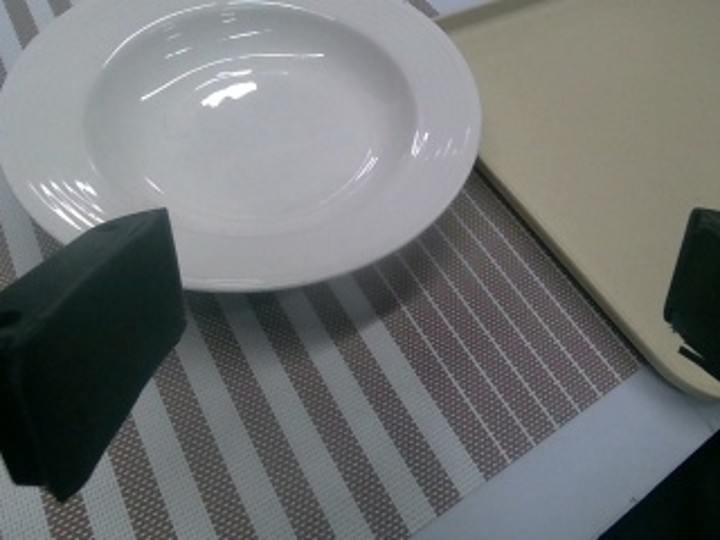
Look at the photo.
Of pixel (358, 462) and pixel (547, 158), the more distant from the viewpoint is pixel (547, 158).
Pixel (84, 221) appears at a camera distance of 19 centimeters.
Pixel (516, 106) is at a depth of 28 centimeters.
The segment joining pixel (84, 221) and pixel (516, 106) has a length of 23 centimeters.
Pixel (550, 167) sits 26 centimeters from the camera.
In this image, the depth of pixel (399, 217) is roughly 20 centimeters.
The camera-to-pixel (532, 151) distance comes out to 26 centimeters.
